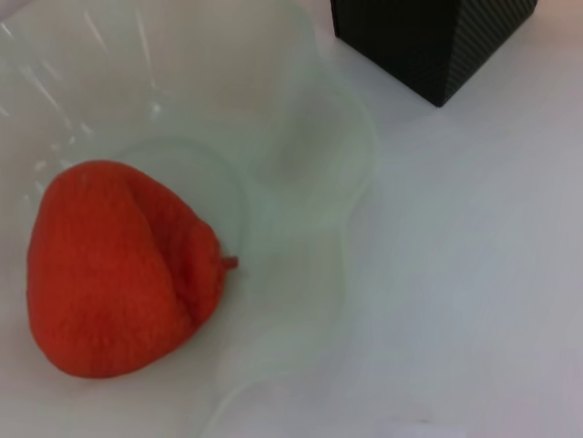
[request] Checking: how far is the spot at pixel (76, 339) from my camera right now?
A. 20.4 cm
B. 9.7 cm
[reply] A
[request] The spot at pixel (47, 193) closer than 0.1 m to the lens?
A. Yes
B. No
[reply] B
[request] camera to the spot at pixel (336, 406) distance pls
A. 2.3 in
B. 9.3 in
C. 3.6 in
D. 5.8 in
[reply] B
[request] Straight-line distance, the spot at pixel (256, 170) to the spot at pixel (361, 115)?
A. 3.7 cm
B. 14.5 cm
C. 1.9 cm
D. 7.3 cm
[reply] D
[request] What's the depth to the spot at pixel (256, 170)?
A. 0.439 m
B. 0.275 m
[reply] B
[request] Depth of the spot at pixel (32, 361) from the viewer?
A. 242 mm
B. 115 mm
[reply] A
